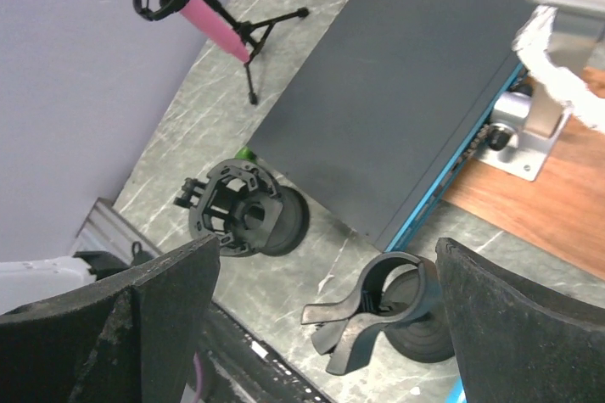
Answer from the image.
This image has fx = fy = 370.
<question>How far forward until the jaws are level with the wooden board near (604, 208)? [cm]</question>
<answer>16 cm</answer>
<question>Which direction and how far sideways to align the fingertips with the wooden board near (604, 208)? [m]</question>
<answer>Right: 0.29 m</answer>
